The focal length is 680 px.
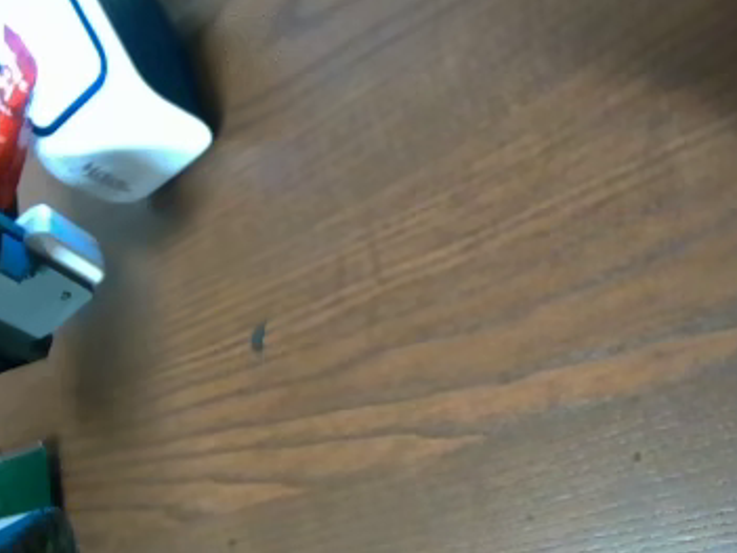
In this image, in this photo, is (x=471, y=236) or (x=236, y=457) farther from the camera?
(x=236, y=457)

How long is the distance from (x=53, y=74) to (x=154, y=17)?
7.3 cm

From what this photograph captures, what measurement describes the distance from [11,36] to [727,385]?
15.56 inches

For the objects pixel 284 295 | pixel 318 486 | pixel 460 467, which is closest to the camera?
pixel 460 467

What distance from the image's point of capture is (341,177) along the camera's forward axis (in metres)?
0.353

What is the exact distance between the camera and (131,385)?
42.8cm

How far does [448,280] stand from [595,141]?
3.44 inches

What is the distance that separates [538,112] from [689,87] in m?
0.062

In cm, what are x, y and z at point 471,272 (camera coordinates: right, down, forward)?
(4.7, -0.2, 30.6)

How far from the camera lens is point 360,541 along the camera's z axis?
32.3 centimetres

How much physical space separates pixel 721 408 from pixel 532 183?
0.390 feet

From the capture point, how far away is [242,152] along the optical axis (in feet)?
1.297

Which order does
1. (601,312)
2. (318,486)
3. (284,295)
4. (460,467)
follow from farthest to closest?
(284,295) > (318,486) > (460,467) > (601,312)

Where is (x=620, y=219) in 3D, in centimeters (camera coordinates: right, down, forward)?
(10.2, -2.3, 27.1)

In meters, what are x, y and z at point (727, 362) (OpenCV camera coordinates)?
(0.133, 0.032, 0.242)

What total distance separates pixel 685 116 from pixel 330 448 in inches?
8.64

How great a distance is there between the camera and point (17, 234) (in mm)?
320

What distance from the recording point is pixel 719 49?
0.257 metres

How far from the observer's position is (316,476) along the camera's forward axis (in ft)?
1.121

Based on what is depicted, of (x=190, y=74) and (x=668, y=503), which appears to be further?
(x=190, y=74)

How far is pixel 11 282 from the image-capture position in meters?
0.328

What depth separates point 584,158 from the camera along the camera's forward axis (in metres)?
0.283
